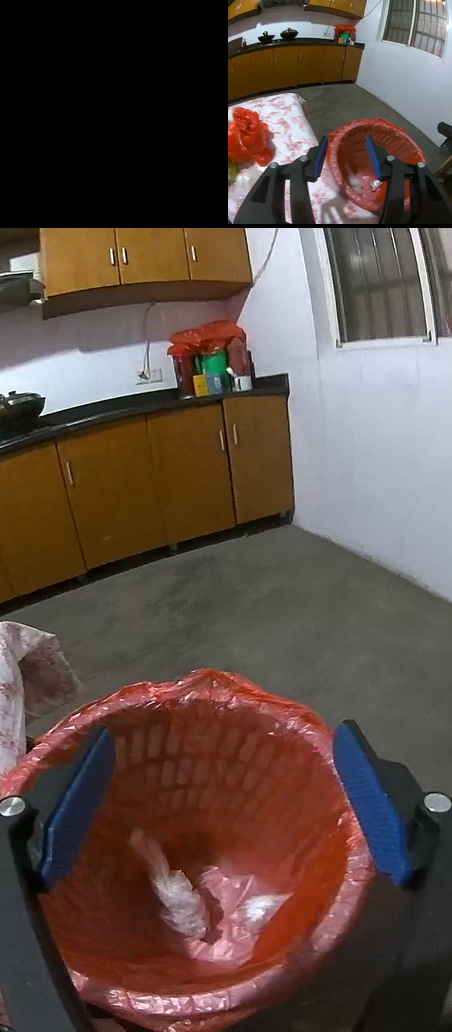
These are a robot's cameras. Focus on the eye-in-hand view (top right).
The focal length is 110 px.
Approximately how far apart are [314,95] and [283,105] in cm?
117.4

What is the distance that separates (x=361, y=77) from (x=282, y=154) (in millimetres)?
2022

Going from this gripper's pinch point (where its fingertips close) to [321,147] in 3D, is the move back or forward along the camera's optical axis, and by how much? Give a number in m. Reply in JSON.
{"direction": "back", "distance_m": 0.035}

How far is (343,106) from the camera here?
1.375 metres

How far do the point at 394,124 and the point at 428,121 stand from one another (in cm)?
48.4

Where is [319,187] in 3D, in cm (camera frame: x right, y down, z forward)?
(-4.1, 14.0, 15.8)

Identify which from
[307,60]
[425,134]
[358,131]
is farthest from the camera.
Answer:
[307,60]

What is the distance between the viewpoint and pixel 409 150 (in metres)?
0.282

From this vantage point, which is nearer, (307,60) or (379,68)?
(307,60)

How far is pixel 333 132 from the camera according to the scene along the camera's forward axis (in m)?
0.294

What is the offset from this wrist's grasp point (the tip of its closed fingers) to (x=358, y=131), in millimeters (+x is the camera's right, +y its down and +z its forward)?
(51, 25, 198)

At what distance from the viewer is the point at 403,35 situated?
3.811 feet

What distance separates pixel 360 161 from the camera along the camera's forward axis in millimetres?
415

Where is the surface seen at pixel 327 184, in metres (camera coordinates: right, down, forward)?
(-0.027, 0.136, 0.165)

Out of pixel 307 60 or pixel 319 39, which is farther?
pixel 319 39

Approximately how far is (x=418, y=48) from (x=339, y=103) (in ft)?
4.801

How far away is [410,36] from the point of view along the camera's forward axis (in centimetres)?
96.3

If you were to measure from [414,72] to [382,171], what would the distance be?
4.842 ft

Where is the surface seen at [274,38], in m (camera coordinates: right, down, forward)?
(-1.200, -1.301, 1.253)

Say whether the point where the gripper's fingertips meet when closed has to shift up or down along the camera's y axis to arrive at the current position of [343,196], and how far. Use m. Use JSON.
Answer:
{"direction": "down", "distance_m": 0.119}

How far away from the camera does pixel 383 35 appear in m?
1.372

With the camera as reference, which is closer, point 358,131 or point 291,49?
point 358,131

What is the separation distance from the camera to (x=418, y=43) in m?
0.995

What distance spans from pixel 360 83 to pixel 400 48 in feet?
3.486

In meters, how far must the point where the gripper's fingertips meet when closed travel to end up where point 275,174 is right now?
0.093

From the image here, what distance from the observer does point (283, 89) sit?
156.3cm

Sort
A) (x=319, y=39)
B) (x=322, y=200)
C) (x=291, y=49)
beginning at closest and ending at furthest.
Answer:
(x=322, y=200) < (x=291, y=49) < (x=319, y=39)
